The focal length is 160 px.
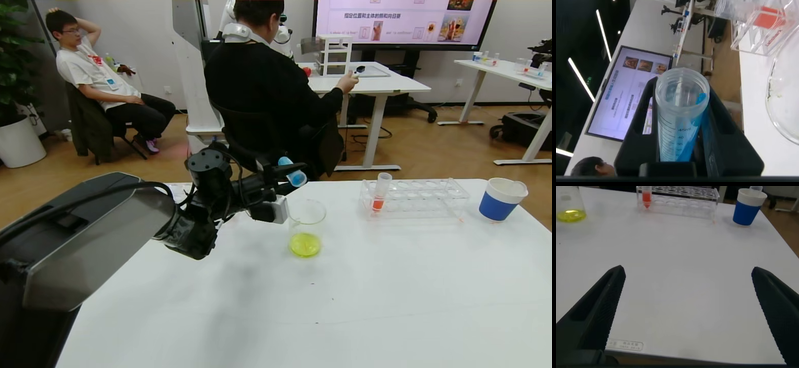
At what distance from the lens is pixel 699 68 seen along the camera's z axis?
12.702 feet

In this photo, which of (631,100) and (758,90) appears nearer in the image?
(758,90)

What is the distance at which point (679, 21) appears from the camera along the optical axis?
2.851m

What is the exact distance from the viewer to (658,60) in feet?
10.877

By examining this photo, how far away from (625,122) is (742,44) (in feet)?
8.334

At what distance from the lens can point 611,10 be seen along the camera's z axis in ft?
17.753

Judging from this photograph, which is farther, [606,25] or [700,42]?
[606,25]

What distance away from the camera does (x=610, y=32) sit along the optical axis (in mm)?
5591

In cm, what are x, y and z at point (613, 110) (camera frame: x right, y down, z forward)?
(-109.2, 33.5, 272.6)

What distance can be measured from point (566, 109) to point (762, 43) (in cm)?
524.3

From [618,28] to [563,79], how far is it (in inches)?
112.71

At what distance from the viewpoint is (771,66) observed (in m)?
0.299

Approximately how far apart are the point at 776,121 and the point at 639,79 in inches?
115.98

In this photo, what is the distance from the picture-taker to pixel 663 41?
3.874 m

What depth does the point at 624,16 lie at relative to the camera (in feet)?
18.847

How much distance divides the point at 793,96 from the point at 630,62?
3.197 meters

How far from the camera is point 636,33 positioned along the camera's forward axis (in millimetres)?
3858

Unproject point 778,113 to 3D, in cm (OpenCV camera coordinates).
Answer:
(15.4, 3.4, 26.3)

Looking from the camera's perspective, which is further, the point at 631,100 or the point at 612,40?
the point at 612,40

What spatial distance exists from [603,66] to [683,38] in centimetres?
407.2

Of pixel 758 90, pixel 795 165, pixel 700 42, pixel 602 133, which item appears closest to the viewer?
pixel 795 165

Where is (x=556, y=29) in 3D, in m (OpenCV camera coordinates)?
(-2.870, -1.465, 3.625)

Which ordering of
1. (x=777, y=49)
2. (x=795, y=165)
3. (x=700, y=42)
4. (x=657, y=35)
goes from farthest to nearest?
(x=700, y=42) > (x=657, y=35) > (x=777, y=49) > (x=795, y=165)
